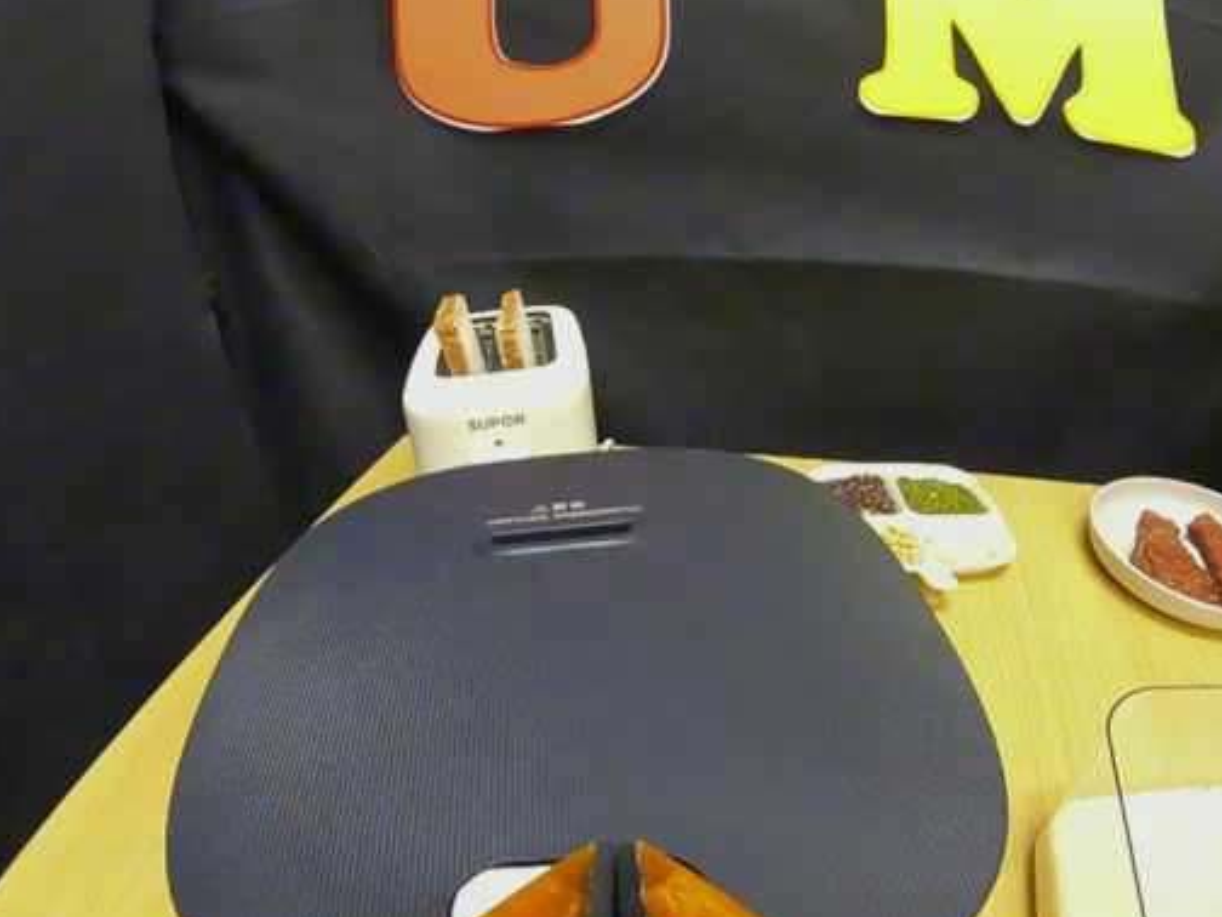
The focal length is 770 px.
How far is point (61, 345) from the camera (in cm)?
58.1
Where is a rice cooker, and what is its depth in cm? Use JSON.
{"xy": [590, 714], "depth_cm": 17.7}
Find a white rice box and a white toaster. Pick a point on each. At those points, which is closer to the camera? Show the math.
White rice box: at (1191, 896), depth ≈ 23.5 cm
White toaster: at (500, 386), depth ≈ 46.1 cm
Depths: 23.5 < 46.1
Answer: white rice box
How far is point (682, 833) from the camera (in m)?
0.15
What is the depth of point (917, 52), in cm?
51.5
